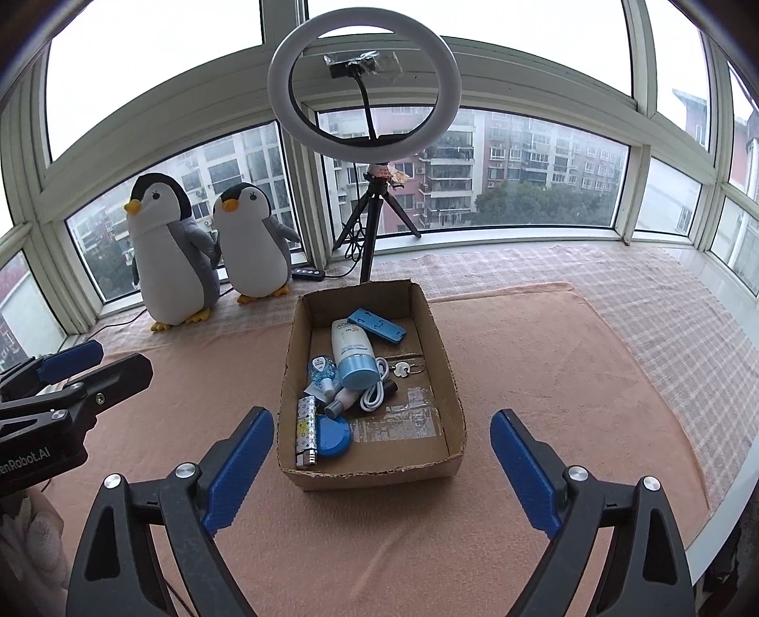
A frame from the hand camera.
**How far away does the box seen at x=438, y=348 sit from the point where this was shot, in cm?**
32.2

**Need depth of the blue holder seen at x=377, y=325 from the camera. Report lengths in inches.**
15.6

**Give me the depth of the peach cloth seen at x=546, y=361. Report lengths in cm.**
35.5

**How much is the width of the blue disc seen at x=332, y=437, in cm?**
3.6

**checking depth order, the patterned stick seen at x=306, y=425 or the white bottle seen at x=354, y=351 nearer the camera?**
patterned stick

